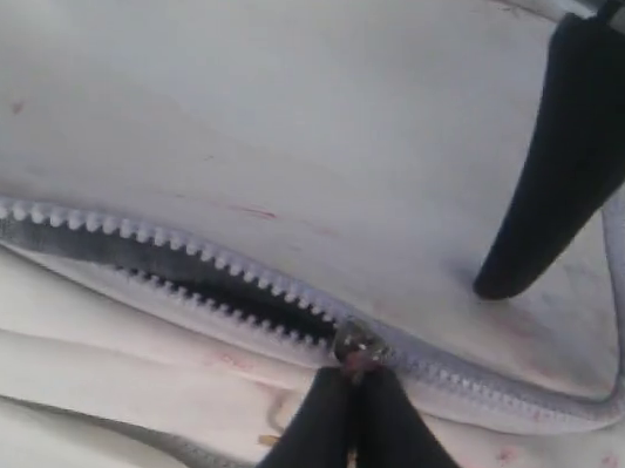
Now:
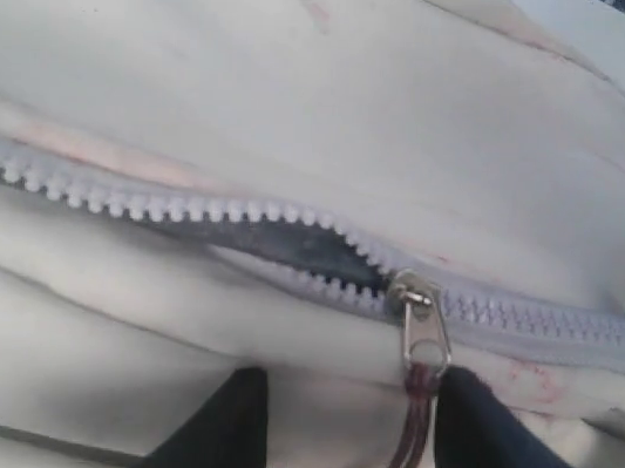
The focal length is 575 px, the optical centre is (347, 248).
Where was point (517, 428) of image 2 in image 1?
on the gripper
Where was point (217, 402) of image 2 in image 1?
on the gripper
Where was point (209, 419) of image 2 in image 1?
on the gripper
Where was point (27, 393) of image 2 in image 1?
out of view
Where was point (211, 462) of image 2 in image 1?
on the gripper
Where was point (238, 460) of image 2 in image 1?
on the gripper
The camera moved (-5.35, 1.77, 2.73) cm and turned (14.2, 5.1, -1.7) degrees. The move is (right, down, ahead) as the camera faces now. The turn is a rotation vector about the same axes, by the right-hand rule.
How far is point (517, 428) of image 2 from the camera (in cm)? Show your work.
In image 1: it moves with the camera, so can't triangulate
Depth ≈ 9.2 cm
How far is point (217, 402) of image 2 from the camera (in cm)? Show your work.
In image 1: it moves with the camera, so can't triangulate
Depth ≈ 9.6 cm
